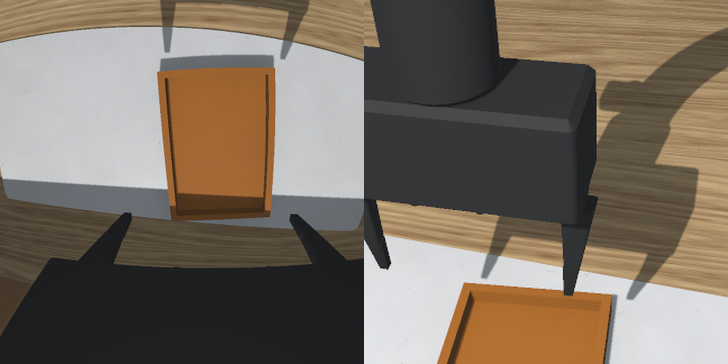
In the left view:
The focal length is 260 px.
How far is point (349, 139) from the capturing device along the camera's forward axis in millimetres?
255

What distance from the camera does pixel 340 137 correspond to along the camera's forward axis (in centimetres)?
25.6

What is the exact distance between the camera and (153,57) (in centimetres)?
24.2

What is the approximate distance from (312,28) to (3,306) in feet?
3.055

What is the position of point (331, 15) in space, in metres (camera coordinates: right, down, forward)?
(0.158, -0.180, 0.206)

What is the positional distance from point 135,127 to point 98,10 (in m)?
0.139

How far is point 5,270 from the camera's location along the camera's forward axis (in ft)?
1.308

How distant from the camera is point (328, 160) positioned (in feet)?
0.880

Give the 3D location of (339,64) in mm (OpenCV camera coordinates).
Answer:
(170, -129, 224)

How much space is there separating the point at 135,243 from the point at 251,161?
18.4 cm

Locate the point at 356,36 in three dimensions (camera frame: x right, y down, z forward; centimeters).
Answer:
(19.2, -16.2, 21.0)

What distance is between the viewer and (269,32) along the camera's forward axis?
0.734 feet

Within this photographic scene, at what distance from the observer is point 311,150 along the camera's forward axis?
266 mm

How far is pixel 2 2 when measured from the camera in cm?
21.9

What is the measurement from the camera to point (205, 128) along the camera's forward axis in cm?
26.5

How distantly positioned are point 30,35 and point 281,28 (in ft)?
0.929
